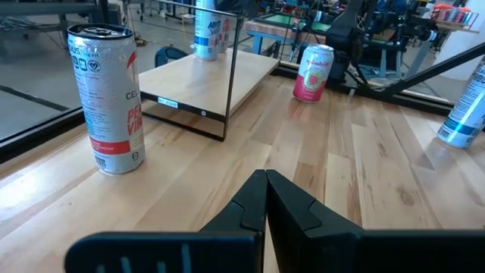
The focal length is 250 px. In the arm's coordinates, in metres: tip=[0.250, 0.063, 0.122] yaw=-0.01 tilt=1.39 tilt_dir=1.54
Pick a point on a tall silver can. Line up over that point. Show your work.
Tall silver can: at (104, 97)
Going straight down, the gripper lands: below the picture
Gap right in the picture ≈ -0.143 m
Gap up in the picture ≈ 0.140 m
Picture right, in the arm's axes = (cos(yaw), sin(yaw)) = (cos(-0.01), sin(-0.01)) = (1.000, -0.010)
Picture up, in the arm's axes = (-sin(yaw), cos(yaw)) = (0.010, 1.000)
Move = gap right * picture right + gap up * picture up = -0.143 * (1.000, -0.010) + 0.140 * (0.010, 1.000) = (-0.142, 0.141) m
Goal = tip + move = (0.250, 0.063) + (-0.142, 0.141) = (0.108, 0.204) m
Length of the move = sqrt((-0.142)^2 + 0.141^2) = 0.200 m
Lined up already (within 0.02 m)? 0.200 >= 0.02, so no
